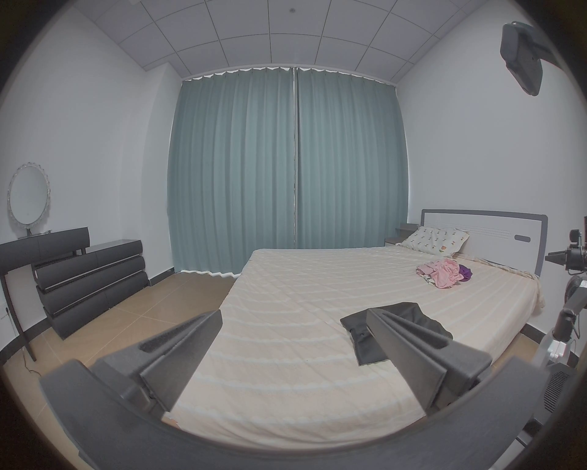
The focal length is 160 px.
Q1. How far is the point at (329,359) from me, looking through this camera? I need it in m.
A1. 0.336

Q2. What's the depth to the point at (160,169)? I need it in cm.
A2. 154.2

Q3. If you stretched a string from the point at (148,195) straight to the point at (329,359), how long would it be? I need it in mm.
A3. 2198

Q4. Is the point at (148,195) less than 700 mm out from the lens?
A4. no

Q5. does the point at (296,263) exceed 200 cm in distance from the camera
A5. no

